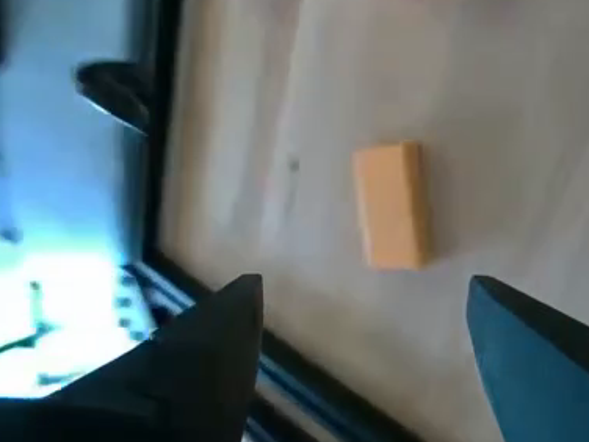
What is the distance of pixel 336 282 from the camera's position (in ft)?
0.966

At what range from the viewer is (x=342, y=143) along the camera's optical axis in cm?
27.0

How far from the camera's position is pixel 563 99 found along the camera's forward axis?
0.641ft

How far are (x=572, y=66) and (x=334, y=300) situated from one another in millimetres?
174

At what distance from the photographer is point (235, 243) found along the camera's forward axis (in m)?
0.343

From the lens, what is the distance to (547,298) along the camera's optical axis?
21.7 cm

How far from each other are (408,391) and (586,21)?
201 mm

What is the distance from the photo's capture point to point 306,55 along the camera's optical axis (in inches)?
10.73

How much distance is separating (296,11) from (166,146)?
0.482 ft

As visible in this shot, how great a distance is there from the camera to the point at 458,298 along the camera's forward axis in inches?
9.67

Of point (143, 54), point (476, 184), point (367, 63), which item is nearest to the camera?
point (476, 184)

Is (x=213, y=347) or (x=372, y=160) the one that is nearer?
(x=213, y=347)

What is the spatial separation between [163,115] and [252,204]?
9.4 cm

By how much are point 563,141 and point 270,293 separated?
0.655 ft

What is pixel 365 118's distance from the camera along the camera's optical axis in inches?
10.11

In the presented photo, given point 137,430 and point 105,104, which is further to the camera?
point 105,104

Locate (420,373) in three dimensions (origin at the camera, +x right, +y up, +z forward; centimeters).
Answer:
(6.8, -8.2, 27.1)

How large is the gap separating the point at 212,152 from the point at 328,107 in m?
0.101

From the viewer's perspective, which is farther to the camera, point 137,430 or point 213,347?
point 213,347

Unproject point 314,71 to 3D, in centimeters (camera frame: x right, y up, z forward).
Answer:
(1.1, 8.0, 27.1)

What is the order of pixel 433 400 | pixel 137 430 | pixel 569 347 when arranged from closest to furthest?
pixel 137 430 < pixel 569 347 < pixel 433 400

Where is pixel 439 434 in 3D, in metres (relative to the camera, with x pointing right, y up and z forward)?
(0.079, -0.116, 0.271)

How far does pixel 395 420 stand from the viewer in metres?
0.288
